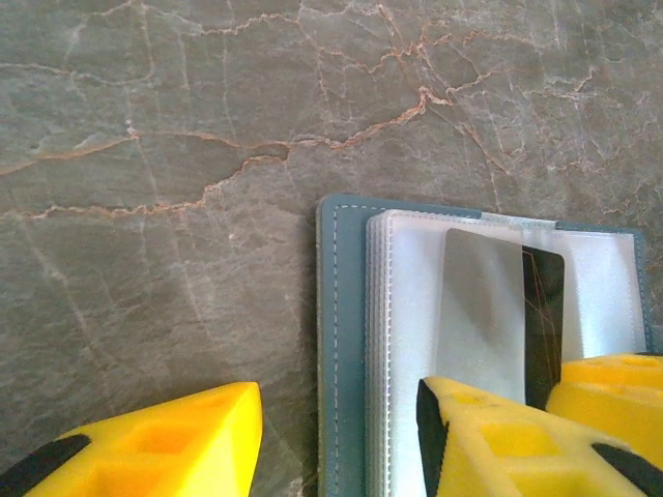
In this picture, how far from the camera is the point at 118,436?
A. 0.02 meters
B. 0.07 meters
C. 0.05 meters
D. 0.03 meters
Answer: B
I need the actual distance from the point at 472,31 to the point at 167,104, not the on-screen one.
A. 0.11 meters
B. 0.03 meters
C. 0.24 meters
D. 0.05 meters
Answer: A
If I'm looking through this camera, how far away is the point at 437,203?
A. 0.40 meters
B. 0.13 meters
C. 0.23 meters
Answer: B
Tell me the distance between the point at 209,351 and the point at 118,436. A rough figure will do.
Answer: 0.03 meters
